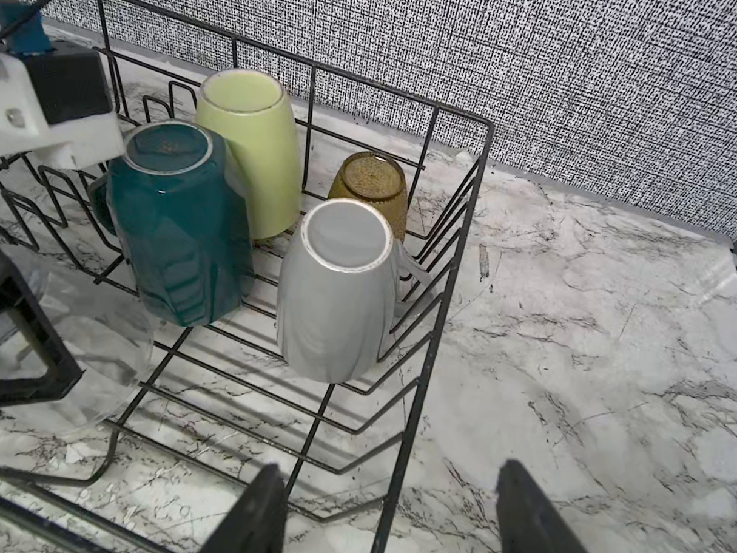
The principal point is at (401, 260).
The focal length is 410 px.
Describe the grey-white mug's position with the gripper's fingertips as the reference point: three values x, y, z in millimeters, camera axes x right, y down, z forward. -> (-23, -45, 123)
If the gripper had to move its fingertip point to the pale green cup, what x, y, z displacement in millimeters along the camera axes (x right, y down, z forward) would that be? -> (-97, -143, 187)
